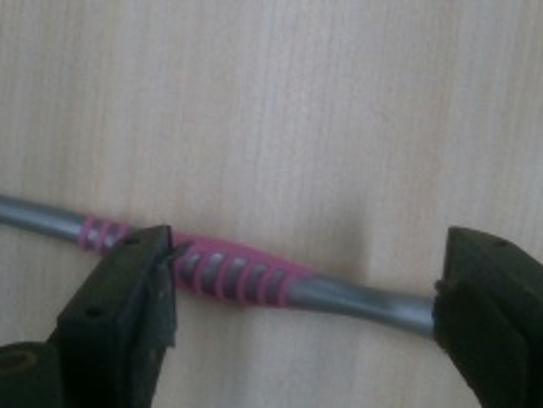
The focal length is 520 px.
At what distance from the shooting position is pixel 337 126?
0.129 metres

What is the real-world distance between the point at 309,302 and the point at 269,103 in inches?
1.93

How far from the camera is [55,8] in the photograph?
10.9 cm

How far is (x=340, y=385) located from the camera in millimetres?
134

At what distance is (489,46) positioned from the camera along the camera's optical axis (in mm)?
139

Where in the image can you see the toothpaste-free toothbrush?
[112, 238]

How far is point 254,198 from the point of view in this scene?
0.124 m

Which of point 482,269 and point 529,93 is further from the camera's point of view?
point 529,93

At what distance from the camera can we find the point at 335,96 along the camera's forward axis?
0.128 m

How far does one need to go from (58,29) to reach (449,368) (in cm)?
13.0

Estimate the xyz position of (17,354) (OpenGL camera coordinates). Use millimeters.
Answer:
(-32, -19, -63)

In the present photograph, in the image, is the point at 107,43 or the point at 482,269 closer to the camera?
the point at 482,269

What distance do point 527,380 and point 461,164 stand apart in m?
0.078

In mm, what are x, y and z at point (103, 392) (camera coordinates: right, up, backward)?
(-22, -25, -66)

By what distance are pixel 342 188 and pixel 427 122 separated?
29 millimetres

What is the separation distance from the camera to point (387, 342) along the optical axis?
5.38 inches

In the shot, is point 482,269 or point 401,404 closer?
point 482,269

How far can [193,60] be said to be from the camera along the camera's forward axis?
0.118 meters
